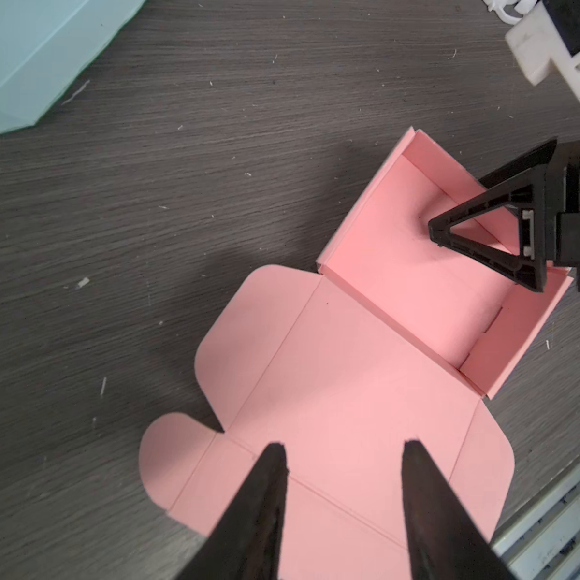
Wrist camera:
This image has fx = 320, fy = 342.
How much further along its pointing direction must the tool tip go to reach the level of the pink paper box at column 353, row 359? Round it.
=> The pink paper box at column 353, row 359 lies ahead of the gripper tips, along the gripper axis, by 9 centimeters.
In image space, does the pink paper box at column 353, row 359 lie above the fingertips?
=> Yes.
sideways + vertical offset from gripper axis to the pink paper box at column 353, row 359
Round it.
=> To center the pink paper box at column 353, row 359 on the tool axis, the gripper moves 1 centimeter to the right and 4 centimeters down.
